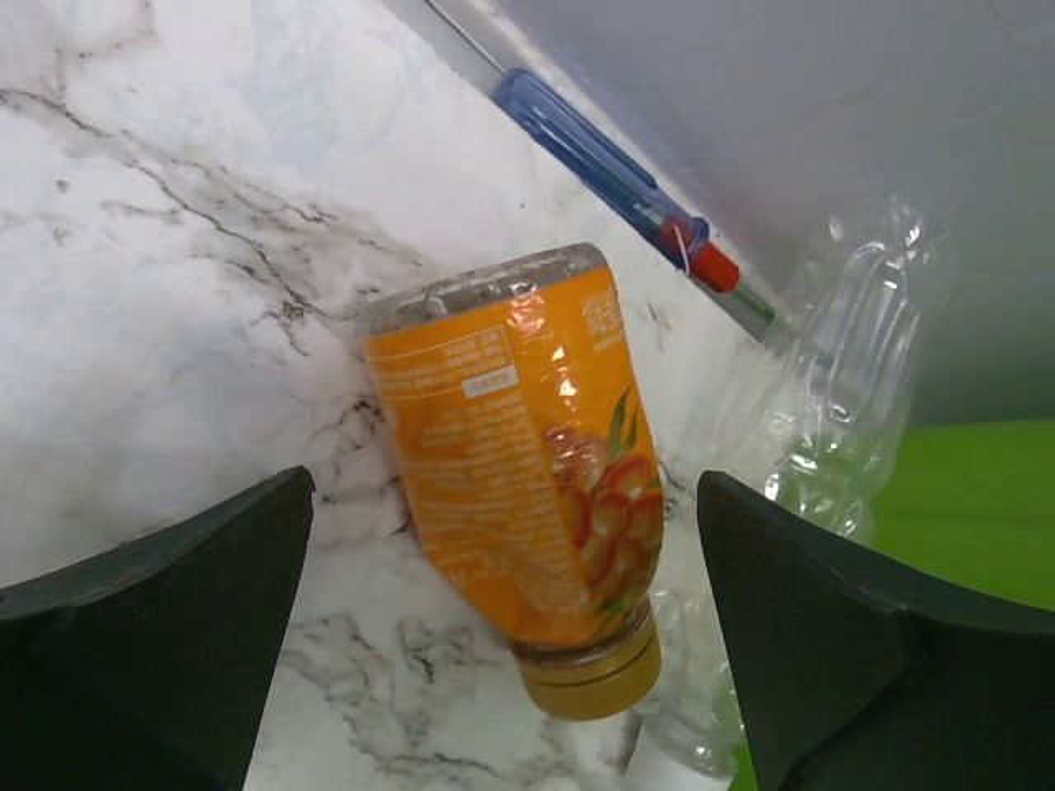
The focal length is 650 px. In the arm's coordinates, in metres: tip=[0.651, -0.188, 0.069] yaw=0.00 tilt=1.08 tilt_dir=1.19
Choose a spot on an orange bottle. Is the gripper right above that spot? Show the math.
Orange bottle: at (503, 374)
Where the gripper would land: (503, 485)
Gap right in the picture ~ -0.010 m
Gap up in the picture ~ 0.023 m
Picture right, in the arm's axes = (cos(yaw), sin(yaw)) = (cos(0.00), sin(0.00)) = (1.000, 0.000)
Picture up, in the arm's axes = (-sin(yaw), cos(yaw)) = (0.000, 1.000)
Move = gap right * picture right + gap up * picture up = -0.010 * (1.000, 0.000) + 0.023 * (0.000, 1.000) = (-0.010, 0.023) m
New position = tip + move = (0.651, -0.188) + (-0.010, 0.023) = (0.641, -0.165) m
Distance to move = sqrt((-0.010)**2 + 0.023**2) = 0.025 m
Lined up (within 0.02 m)? 0.025 >= 0.02, so no
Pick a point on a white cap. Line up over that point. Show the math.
White cap: at (647, 765)
Where the gripper would land: (503, 485)
Gap right in the picture ~ 0.071 m
Gap up in the picture ~ -0.091 m
Picture right, in the arm's axes = (cos(yaw), sin(yaw)) = (cos(0.00), sin(0.00)) = (1.000, 0.000)
Picture up, in the arm's axes = (-sin(yaw), cos(yaw)) = (0.000, 1.000)
Move = gap right * picture right + gap up * picture up = 0.071 * (1.000, 0.000) + (-0.091) * (0.000, 1.000) = (0.071, -0.091) m
New position = tip + move = (0.651, -0.188) + (0.071, -0.091) = (0.722, -0.279) m
Distance to move = sqrt(0.071**2 + (-0.091)**2) = 0.115 m
Lined up before moving (within 0.02 m)? 0.115 >= 0.02, so no
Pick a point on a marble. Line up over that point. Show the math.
Marble: at (228, 172)
Where the gripper would land: (503, 485)
Gap right in the picture ~ -0.054 m
Gap up in the picture ~ 0.077 m
Picture right, in the arm's axes = (cos(yaw), sin(yaw)) = (cos(0.00), sin(0.00)) = (1.000, 0.000)
Picture up, in the arm's axes = (-sin(yaw), cos(yaw)) = (0.000, 1.000)
Move = gap right * picture right + gap up * picture up = -0.054 * (1.000, 0.000) + 0.077 * (0.000, 1.000) = (-0.054, 0.077) m
New position = tip + move = (0.651, -0.188) + (-0.054, 0.077) = (0.597, -0.111) m
Distance to move = sqrt((-0.054)**2 + 0.077**2) = 0.094 m
Lined up before moving (within 0.02 m)? 0.094 >= 0.02, so no
